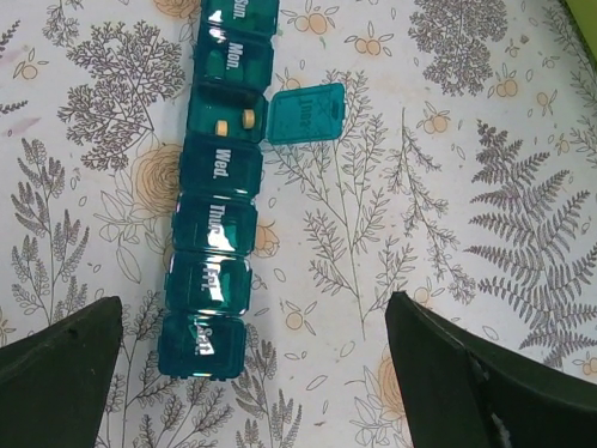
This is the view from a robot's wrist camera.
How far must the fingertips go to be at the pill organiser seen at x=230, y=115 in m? 0.122
